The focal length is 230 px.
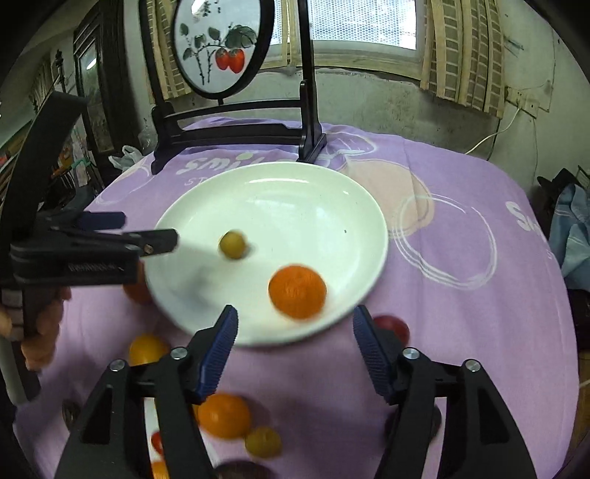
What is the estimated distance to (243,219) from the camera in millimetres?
271

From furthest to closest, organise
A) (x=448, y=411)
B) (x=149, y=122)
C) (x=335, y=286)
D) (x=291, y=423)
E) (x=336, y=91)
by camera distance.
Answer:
(x=149, y=122)
(x=336, y=91)
(x=335, y=286)
(x=291, y=423)
(x=448, y=411)

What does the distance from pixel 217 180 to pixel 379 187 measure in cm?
22.7

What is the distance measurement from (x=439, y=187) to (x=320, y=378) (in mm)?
304

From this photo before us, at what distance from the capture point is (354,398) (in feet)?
0.462

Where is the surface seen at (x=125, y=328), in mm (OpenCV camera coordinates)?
(-184, 83, 183)

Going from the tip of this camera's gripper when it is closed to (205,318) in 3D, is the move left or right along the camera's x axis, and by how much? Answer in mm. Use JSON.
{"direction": "left", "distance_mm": 79}

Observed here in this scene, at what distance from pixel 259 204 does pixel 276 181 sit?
0.045 m

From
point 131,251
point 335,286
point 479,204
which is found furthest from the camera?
point 479,204

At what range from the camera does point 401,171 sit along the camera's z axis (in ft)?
1.000

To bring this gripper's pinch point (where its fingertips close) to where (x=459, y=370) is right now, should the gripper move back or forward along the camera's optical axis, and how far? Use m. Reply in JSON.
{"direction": "back", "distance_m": 0.066}

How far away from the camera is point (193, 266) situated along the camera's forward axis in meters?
0.227

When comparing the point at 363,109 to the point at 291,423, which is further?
the point at 363,109

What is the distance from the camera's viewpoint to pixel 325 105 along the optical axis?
0.832 m

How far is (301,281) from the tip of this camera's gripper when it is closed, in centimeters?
3.8

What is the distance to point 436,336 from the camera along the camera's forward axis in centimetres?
15.9

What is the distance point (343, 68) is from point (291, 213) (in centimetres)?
82.3

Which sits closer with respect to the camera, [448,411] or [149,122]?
[448,411]

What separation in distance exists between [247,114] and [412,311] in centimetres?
111.9

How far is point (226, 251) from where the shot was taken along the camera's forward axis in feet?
0.713

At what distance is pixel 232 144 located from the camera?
1.311ft

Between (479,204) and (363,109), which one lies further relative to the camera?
(363,109)

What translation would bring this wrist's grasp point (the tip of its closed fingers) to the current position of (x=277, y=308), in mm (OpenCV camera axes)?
(-15, 7, 39)

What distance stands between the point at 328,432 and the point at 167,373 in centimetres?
12.9

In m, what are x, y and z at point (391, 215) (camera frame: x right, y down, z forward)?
(0.114, -0.043, 0.255)

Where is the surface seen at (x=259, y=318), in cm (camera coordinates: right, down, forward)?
(-3.1, 5.6, 18.3)

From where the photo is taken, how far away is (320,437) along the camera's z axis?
123 millimetres
